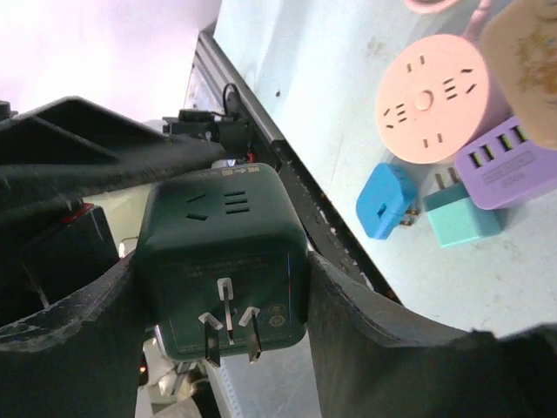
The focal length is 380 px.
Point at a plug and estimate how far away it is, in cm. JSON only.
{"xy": [223, 253], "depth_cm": 11.4}
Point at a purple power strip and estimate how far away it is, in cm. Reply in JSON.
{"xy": [519, 161], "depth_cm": 24.1}
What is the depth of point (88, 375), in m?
0.07
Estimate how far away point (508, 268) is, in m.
0.28
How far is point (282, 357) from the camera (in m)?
0.57
